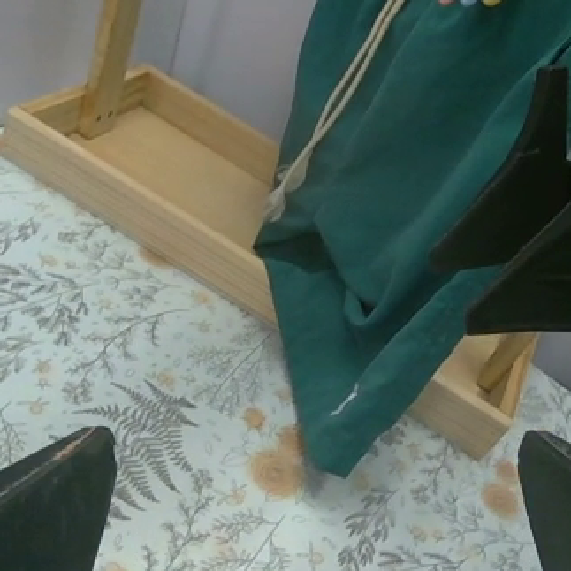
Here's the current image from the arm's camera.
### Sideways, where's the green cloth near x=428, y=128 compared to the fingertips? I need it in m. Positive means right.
+0.080

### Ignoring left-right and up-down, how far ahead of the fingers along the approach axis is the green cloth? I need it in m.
0.392

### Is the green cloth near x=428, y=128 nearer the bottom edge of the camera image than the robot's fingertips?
no

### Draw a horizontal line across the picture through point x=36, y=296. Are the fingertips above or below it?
below

